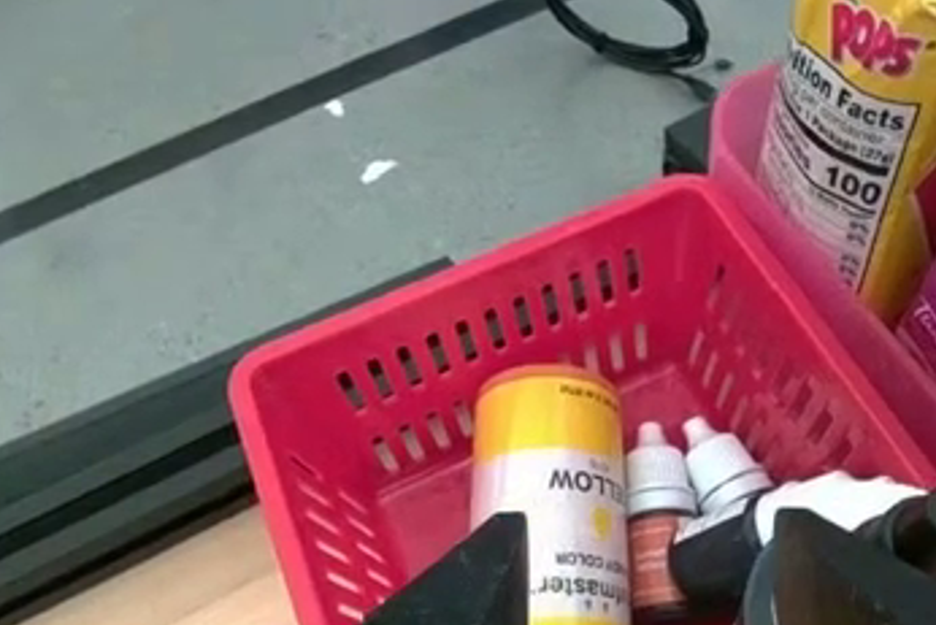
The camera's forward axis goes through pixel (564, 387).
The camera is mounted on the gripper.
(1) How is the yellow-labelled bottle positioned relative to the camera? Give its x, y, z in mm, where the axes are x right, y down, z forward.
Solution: (-4, 6, 188)
